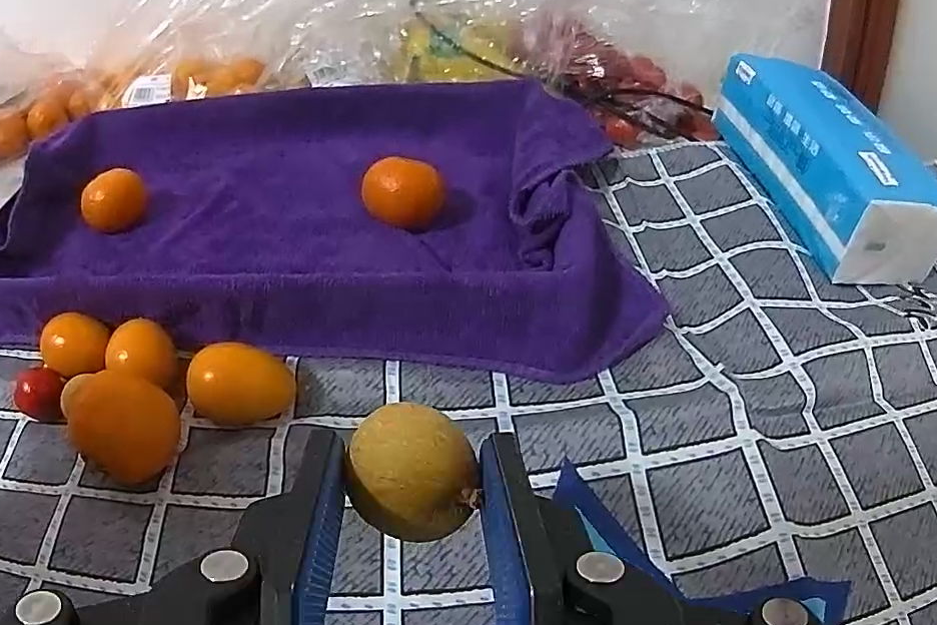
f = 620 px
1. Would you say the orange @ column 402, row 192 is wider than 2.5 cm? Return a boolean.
true
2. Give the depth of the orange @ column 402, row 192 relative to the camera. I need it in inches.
Approximately 11.9 in.
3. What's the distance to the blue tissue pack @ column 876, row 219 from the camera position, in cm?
Maybe 23.3 cm.
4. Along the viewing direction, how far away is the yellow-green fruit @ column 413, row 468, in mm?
Its depth is about 109 mm.
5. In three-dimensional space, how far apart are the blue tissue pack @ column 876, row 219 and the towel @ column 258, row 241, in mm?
I'd say 317 mm.
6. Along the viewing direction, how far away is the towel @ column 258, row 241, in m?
Maybe 0.322 m.
